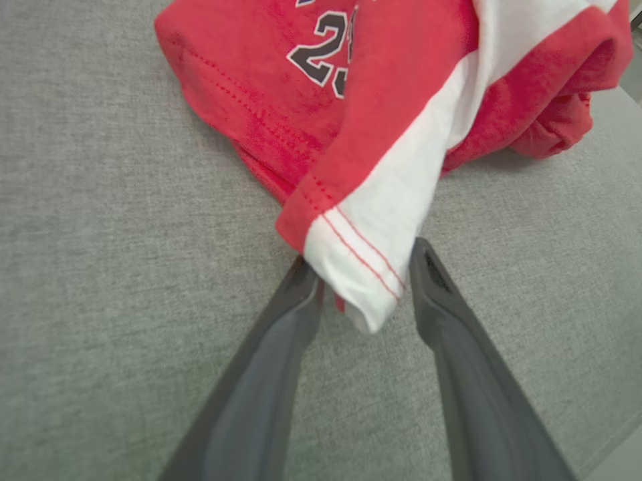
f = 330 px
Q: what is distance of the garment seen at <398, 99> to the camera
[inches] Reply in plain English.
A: 3.7 inches.
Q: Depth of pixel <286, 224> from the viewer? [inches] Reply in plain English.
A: I'd estimate 3.6 inches.
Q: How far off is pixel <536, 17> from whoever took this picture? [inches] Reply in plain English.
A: It's 4.1 inches away.
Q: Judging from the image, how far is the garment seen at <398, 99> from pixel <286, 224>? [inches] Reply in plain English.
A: 2.0 inches
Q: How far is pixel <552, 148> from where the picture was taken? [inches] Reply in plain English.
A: Its depth is about 6.4 inches.
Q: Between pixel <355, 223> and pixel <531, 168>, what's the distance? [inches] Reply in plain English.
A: 6.5 inches or so.
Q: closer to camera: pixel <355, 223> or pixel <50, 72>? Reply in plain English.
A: Pixel <355, 223> is closest.
